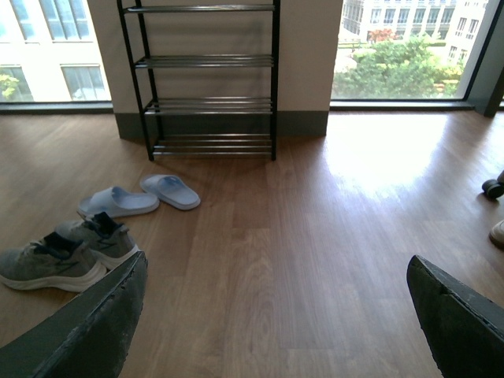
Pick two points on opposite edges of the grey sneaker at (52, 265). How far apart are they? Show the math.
True size ≈ 11.9 cm
Edges: (52, 286), (54, 233)
Size in the image = √((54 − 52)² + (286 − 233)²) = 53 px
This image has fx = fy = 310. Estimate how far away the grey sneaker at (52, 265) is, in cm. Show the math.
Depth = focal length × true size / size in the image = 310 × 11.9 / 53 = 69.6 cm
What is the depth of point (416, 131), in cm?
146.1
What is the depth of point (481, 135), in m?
1.43
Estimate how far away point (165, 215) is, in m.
0.94
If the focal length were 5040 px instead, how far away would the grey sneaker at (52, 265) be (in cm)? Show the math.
Depth = focal length × true size / size in the image = 5040 × 11.9 / 53 = 1131.6 cm
